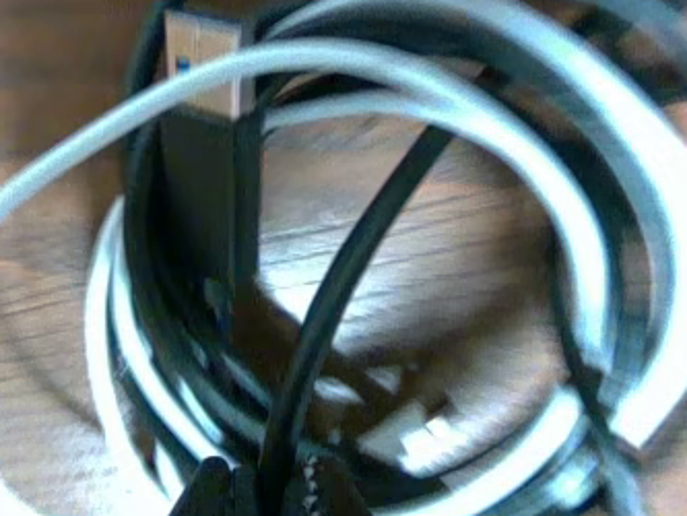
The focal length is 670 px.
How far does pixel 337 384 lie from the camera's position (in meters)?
0.142

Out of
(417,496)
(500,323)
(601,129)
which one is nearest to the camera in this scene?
(601,129)

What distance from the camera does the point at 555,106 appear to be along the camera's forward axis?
0.349 feet

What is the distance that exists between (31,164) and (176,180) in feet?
0.098

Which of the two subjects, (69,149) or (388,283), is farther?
(388,283)

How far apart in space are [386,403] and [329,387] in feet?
0.044

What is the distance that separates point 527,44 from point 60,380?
0.105m

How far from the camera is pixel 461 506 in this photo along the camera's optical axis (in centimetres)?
12.1

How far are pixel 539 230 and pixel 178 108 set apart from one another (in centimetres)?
7.7

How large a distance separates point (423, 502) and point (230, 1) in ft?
0.311

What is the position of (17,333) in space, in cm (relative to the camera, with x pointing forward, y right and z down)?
(12.6, -6.4, 1.5)

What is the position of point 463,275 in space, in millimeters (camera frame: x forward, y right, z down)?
(139, 24, 4)

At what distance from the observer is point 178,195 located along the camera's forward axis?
11.1cm

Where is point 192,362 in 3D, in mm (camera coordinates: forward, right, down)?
(116, -27, 18)

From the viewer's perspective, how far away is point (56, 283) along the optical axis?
12.4cm

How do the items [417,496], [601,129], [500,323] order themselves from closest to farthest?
[601,129], [417,496], [500,323]

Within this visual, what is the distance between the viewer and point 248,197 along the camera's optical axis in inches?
4.24

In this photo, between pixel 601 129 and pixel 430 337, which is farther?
pixel 430 337

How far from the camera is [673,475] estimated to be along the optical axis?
0.165 meters

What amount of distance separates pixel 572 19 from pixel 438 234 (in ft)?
0.150

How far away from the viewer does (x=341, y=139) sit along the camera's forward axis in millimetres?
126

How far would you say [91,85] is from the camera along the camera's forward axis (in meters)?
0.115

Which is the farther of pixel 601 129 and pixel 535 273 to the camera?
pixel 535 273
